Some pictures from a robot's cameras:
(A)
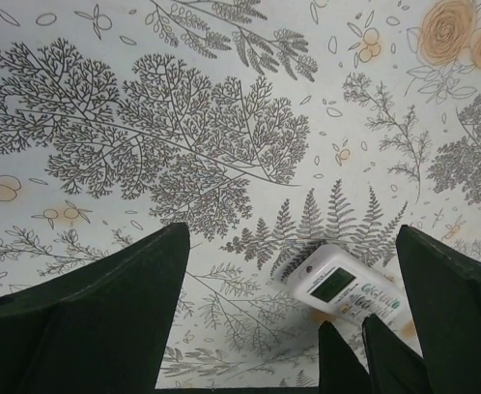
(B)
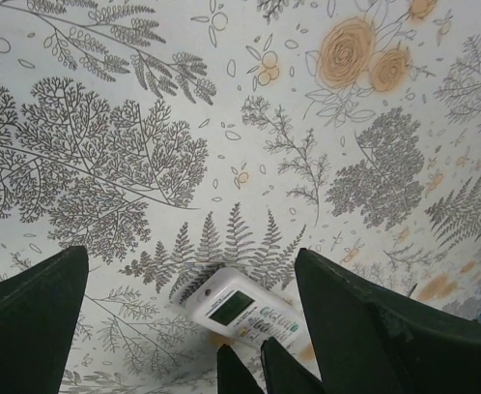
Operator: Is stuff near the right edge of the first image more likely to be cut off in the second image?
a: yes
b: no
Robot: b: no
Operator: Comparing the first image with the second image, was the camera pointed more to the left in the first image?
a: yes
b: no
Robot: a: yes
